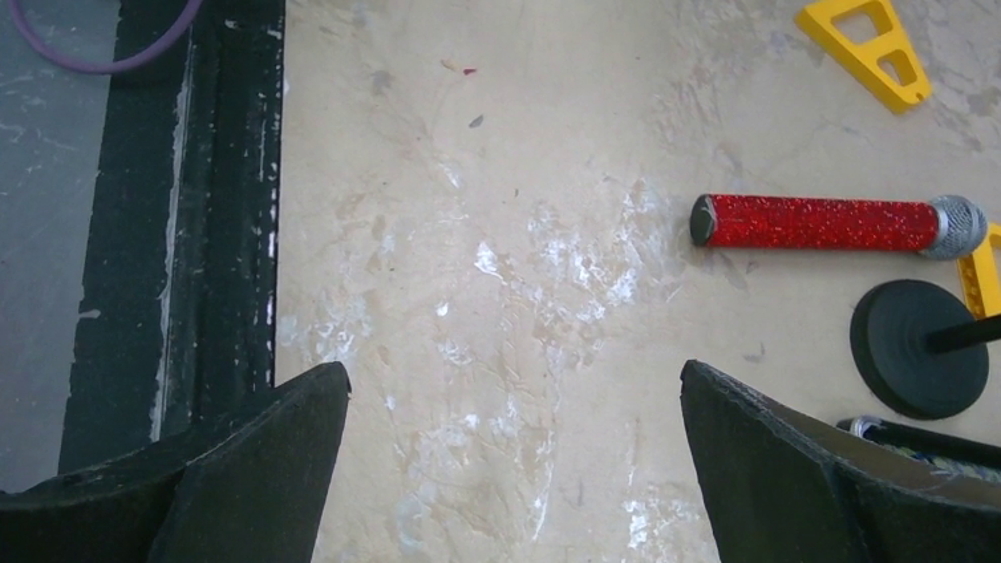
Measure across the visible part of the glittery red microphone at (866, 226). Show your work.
True size ≈ 22.7 cm
Opposite edges: (690, 226), (987, 227)
Apparent size = √((987 - 690)² + (227 - 226)²) = 297 px
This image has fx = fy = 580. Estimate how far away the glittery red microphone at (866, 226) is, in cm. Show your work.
Depth = focal length × true size / apparent size = 580 × 22.7 / 297 = 44.3 cm
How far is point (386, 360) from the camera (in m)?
0.38
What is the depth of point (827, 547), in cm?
7.9
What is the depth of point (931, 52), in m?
0.54
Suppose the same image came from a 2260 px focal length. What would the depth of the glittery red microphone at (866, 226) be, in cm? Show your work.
Depth = focal length × true size / apparent size = 2260 × 22.7 / 297 = 172.7 cm
